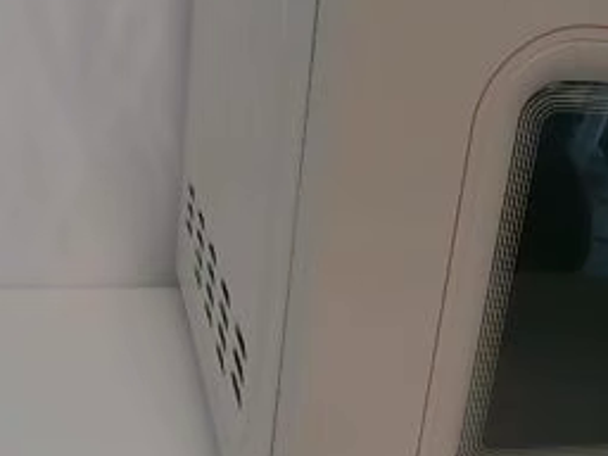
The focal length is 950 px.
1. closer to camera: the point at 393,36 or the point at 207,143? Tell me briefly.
The point at 393,36, it seems.
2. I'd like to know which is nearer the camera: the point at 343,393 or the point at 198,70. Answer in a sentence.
The nearer one is the point at 343,393.
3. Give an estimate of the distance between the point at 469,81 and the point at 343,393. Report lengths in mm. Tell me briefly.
Approximately 92 millimetres.
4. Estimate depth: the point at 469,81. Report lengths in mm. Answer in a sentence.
The point at 469,81 sits about 233 millimetres away.
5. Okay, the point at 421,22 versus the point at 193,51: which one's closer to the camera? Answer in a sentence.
The point at 421,22 is the nearer one.
